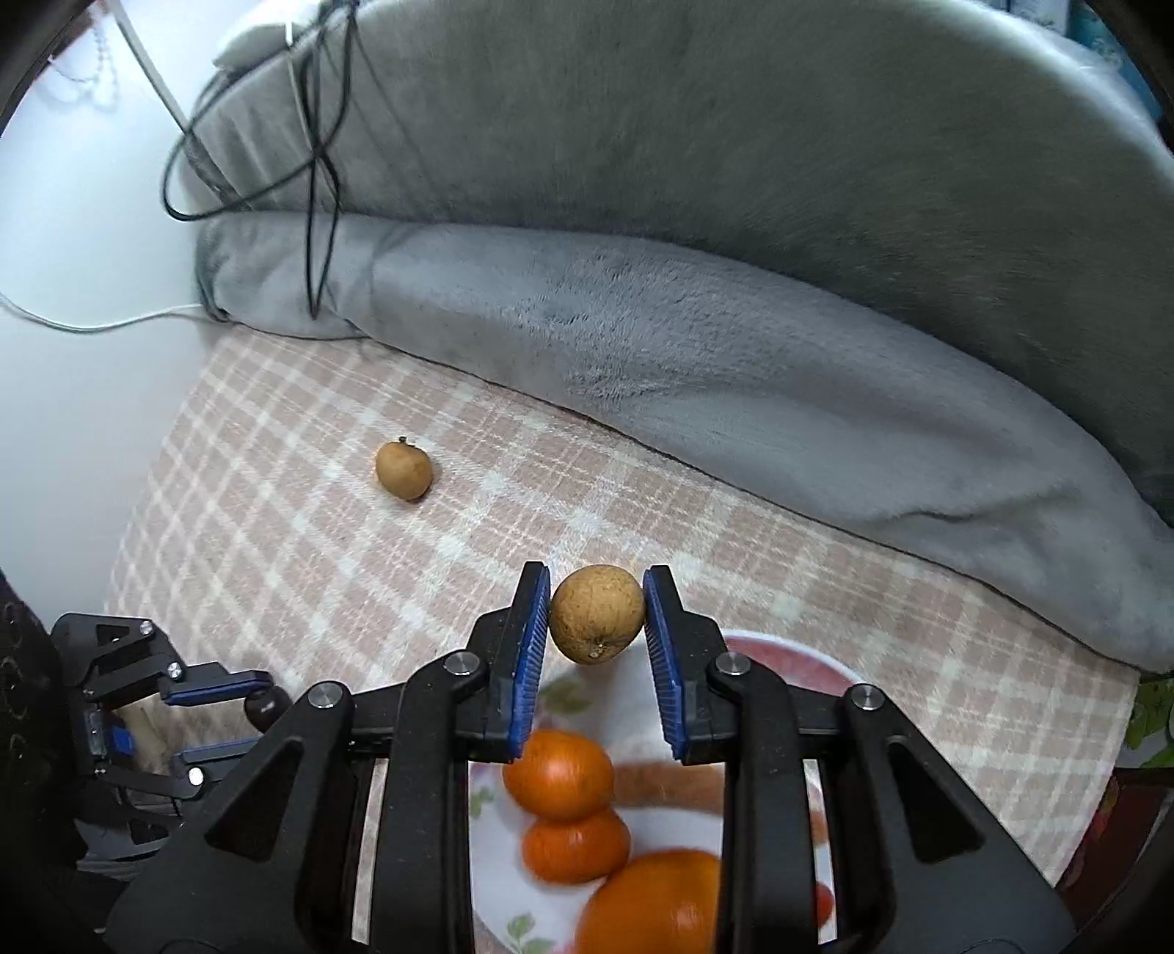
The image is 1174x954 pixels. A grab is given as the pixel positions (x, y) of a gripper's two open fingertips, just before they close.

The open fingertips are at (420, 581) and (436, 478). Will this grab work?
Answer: No

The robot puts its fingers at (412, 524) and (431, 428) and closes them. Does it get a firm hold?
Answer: Yes

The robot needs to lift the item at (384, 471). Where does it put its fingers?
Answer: [[384, 514], [438, 439]]

